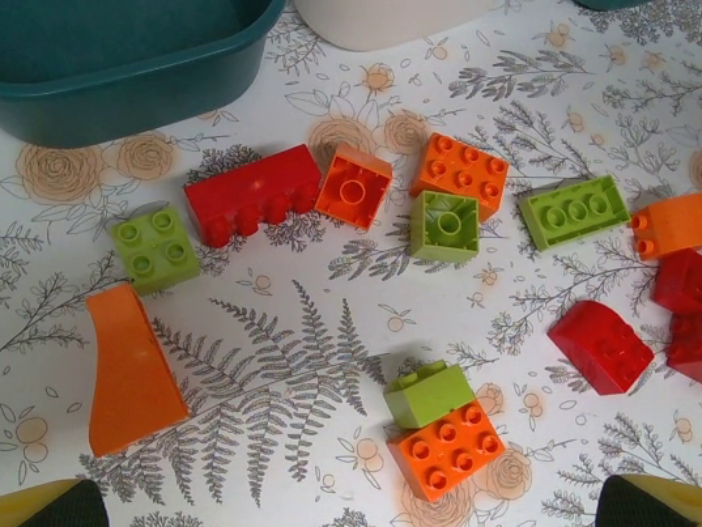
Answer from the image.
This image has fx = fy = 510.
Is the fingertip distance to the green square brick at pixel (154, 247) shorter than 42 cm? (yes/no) yes
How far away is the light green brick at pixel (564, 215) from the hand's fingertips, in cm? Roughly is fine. ~26 cm
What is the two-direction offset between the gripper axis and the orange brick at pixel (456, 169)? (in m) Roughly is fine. right by 0.06 m, up by 0.02 m
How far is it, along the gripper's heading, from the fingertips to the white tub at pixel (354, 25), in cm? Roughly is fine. ~25 cm
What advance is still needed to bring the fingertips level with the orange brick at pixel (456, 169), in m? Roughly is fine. ~0.22 m
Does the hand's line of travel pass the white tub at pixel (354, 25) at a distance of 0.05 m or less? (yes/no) no
